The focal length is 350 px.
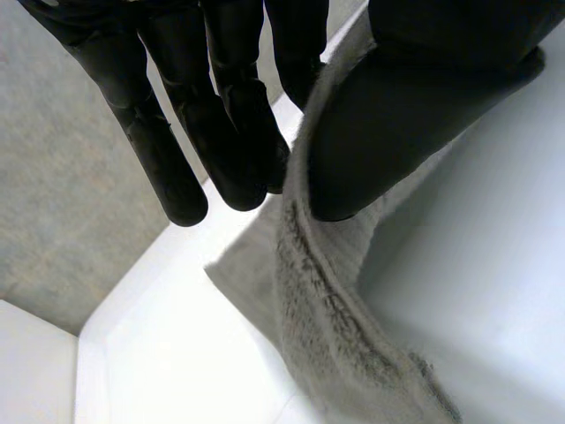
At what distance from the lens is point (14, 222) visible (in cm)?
59.6

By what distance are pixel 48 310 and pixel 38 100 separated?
38.0 centimetres

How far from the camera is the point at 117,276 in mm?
692

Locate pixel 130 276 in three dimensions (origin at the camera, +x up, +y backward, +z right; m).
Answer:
(-0.119, -0.669, -0.297)

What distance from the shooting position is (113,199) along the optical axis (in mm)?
665

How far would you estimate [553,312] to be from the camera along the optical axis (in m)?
0.19

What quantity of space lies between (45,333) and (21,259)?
138 mm

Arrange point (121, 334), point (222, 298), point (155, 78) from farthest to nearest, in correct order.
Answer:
point (155, 78) > point (121, 334) > point (222, 298)

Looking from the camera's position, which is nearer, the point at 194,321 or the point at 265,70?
the point at 194,321

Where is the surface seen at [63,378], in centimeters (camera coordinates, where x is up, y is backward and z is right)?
(-24.6, -51.6, -33.1)

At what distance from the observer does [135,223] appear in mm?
692

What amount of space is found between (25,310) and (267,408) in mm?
589

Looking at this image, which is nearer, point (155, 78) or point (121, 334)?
point (121, 334)

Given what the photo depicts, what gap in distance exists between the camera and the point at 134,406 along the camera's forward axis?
1.252ft

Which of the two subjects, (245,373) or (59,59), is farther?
(59,59)

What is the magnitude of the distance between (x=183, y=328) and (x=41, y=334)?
13.40 inches

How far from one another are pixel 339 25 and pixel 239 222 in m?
0.62

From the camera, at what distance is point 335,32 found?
83.5cm

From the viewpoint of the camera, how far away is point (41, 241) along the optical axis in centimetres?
62.0

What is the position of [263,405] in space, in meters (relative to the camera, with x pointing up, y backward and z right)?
(-0.147, -0.267, -0.015)

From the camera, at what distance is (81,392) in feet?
1.60

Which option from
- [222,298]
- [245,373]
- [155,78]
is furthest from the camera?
[155,78]

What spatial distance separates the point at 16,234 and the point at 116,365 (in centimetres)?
32.2
